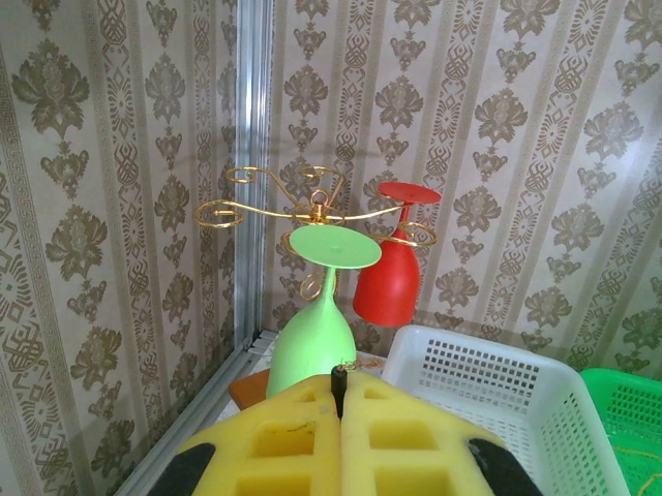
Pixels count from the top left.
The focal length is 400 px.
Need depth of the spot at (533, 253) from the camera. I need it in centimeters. The camera is 60.6 centimeters from the spot at (533, 253).
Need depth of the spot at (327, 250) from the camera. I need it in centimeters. The camera is 31.6 centimeters from the spot at (327, 250).
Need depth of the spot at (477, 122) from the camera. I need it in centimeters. The camera is 56.0 centimeters from the spot at (477, 122).
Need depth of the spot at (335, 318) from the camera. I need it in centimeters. The camera is 34.6 centimeters from the spot at (335, 318).
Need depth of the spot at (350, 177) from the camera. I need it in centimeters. The camera is 63.9 centimeters from the spot at (350, 177).
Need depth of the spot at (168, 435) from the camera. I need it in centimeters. The camera is 55.2 centimeters from the spot at (168, 435).
